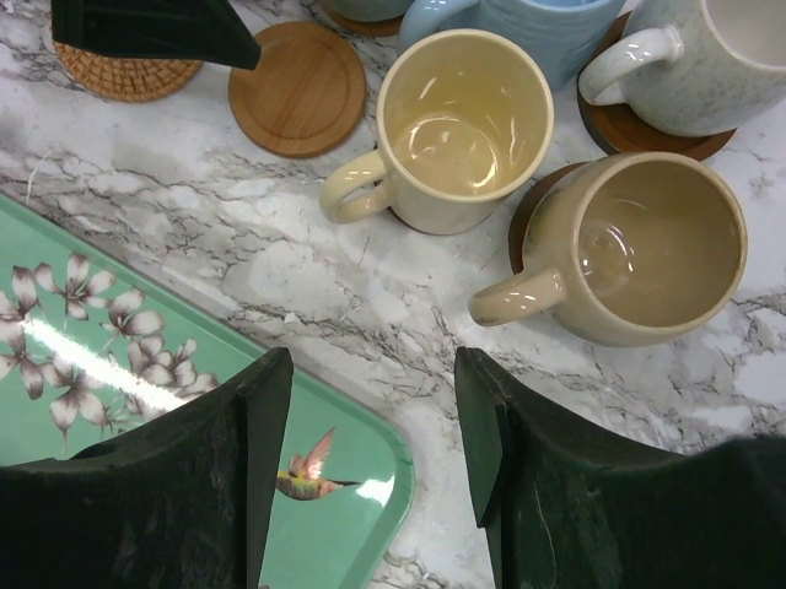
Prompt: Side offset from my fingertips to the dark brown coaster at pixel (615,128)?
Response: It's 152 millimeters to the right.

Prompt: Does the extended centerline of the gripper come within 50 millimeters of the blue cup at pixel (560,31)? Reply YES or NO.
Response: NO

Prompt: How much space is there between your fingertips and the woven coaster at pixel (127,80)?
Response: roughly 285 millimeters

